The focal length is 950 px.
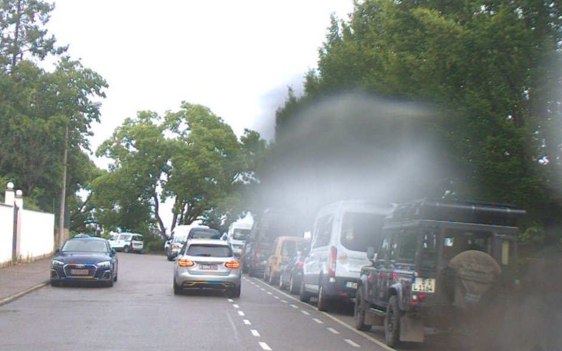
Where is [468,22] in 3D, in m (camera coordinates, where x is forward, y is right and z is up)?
(16.28, 3.13, 2.44)

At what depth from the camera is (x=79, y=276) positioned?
90.2 feet

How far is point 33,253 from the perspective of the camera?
43810 mm

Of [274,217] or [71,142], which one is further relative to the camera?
[71,142]

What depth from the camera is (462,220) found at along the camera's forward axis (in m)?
14.1

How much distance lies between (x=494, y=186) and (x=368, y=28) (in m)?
9.23

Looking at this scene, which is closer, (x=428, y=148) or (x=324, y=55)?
(x=428, y=148)

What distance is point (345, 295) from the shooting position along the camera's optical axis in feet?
68.4

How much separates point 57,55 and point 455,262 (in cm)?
4743

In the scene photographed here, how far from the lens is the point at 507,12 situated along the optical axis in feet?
49.0

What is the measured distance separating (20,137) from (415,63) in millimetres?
39842

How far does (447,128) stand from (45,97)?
135 feet

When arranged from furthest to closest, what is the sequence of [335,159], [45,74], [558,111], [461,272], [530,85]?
[45,74]
[335,159]
[558,111]
[530,85]
[461,272]

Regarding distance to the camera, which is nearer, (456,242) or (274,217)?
(456,242)

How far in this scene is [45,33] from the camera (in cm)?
6069

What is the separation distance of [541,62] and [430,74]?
1934mm

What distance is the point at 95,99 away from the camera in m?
54.1

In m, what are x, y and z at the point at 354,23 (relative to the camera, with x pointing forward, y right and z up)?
(25.09, 1.90, 3.75)

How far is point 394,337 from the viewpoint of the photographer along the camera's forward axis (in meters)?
14.8

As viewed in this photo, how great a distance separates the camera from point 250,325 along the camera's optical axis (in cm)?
1719

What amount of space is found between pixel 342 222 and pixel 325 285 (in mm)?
1553

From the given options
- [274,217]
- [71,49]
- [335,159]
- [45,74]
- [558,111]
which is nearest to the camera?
[558,111]

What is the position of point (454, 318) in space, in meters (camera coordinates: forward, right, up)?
(14.07, 2.56, -2.01)
